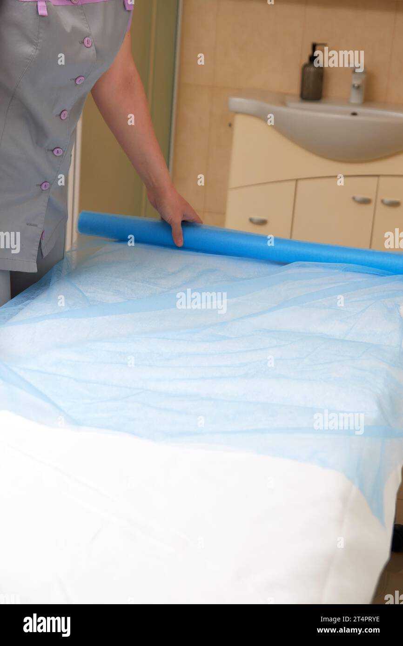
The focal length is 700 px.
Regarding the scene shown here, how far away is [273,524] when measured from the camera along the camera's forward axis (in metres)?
0.64

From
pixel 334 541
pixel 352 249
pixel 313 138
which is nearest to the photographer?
pixel 334 541

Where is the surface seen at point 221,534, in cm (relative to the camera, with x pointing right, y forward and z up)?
(2, 63, -19)

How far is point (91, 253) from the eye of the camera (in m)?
1.45

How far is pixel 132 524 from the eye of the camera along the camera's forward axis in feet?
2.09

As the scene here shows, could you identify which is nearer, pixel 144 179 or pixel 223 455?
pixel 223 455

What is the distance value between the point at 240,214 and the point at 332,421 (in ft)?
6.67

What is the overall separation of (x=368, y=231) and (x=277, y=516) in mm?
2174

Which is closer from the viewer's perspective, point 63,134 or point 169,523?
point 169,523

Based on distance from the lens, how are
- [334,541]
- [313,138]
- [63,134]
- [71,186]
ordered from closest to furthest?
[334,541], [63,134], [71,186], [313,138]

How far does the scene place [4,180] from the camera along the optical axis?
3.58 feet

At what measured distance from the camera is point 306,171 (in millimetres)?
2633

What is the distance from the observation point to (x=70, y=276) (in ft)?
4.27

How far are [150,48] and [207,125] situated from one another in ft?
1.82

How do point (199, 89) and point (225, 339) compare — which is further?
point (199, 89)

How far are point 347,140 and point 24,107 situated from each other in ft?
5.47

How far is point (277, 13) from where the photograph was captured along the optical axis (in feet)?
9.61

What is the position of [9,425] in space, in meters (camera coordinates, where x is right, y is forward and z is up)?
(-0.22, 0.78, -0.11)

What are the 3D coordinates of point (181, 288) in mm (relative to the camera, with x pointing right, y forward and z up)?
(-37, 1276, 63)

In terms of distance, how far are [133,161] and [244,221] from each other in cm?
133

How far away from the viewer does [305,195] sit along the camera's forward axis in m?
2.67

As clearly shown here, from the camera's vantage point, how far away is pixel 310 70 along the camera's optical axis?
9.34 ft

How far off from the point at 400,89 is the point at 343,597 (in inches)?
107
